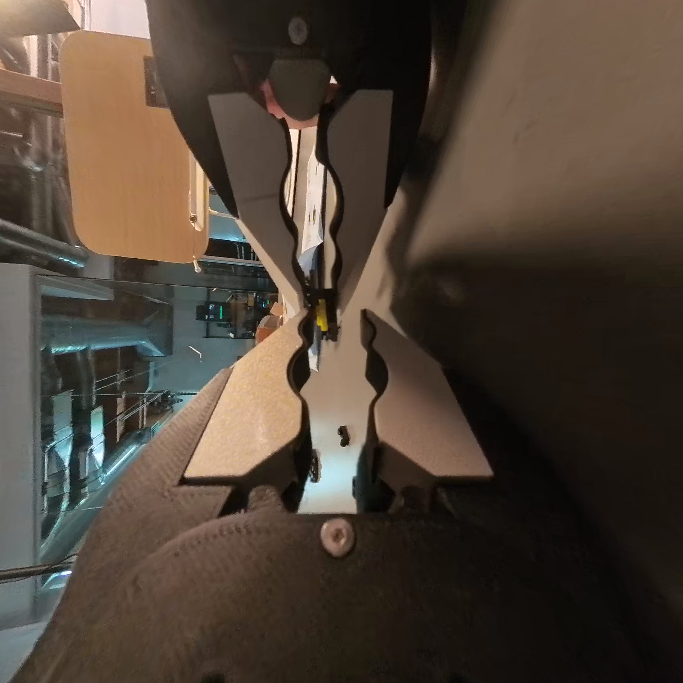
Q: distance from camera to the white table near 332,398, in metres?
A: 0.245 metres
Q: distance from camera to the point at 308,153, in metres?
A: 0.388 metres
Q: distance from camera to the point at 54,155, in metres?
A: 2.642 metres
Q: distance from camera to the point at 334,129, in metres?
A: 0.109 metres
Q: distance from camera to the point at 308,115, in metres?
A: 0.129 metres
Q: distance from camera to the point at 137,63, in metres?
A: 0.462 metres
